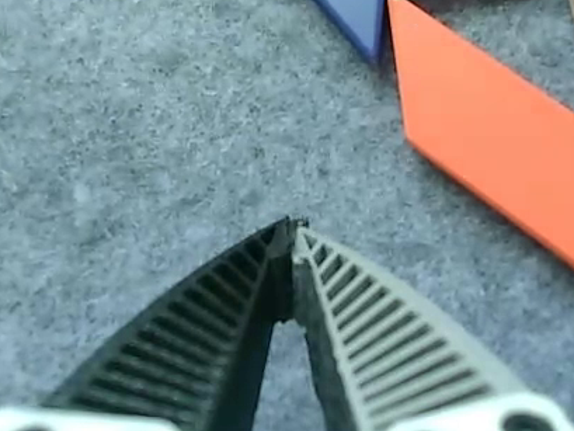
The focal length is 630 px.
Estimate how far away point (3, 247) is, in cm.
16.2
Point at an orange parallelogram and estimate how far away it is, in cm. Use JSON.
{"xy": [476, 118], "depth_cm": 13.3}
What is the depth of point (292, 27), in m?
0.155
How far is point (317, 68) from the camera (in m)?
0.152
